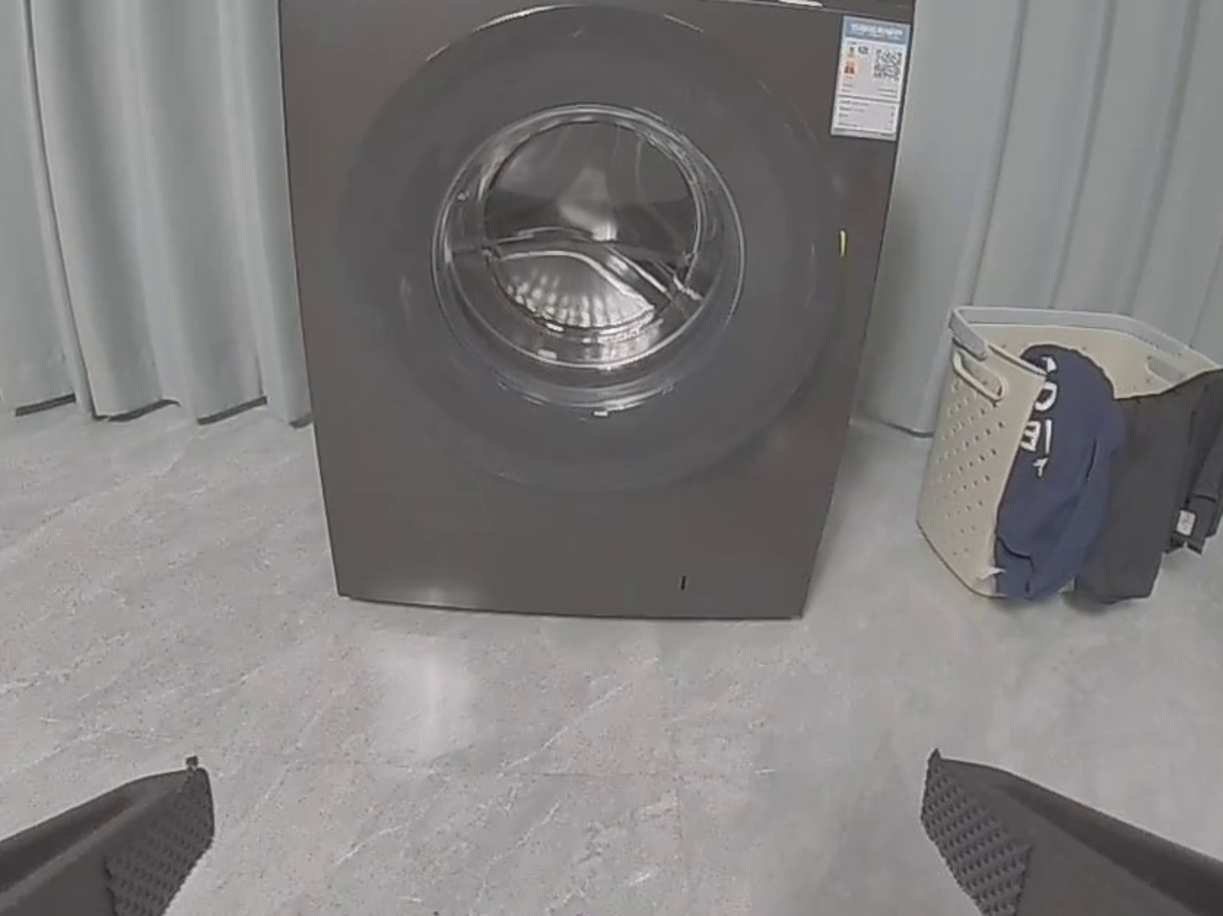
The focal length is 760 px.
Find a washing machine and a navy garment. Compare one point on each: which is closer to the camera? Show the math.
Washing machine: pixel (587, 107), depth: about 67.1 cm
Navy garment: pixel (1054, 503), depth: about 78.7 cm
Compare the depths: 67.1 < 78.7
Closer to the camera: washing machine
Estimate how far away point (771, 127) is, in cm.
63.6
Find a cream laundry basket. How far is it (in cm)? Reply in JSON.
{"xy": [985, 394], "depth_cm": 92.4}
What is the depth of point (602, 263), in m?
0.738
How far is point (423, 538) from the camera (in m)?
0.885
